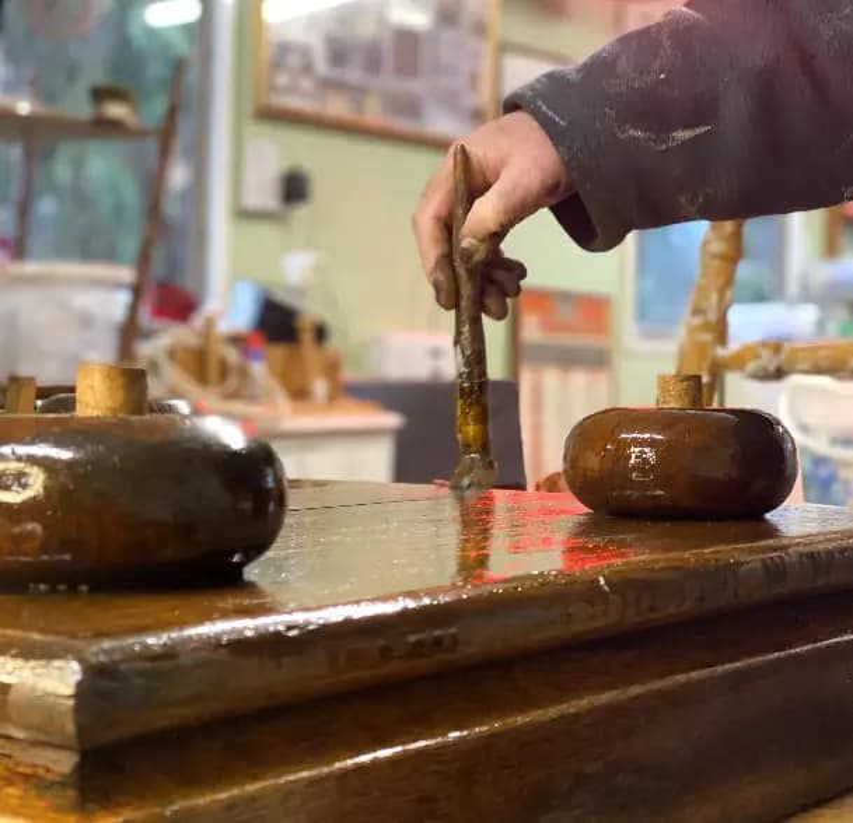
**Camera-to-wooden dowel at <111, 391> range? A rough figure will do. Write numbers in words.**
Seventy-five centimetres.

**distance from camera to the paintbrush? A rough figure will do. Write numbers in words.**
One hundred six centimetres.

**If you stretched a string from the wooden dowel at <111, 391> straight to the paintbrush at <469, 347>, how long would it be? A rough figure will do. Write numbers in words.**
Thirty-four centimetres.

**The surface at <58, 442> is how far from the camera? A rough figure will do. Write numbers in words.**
Seventy-two centimetres.

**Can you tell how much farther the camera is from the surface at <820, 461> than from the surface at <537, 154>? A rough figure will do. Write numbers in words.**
Forty-eight centimetres.

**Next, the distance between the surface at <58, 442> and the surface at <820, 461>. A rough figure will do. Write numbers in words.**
Ninety-one centimetres.

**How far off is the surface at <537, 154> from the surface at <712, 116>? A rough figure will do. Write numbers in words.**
Nine centimetres.

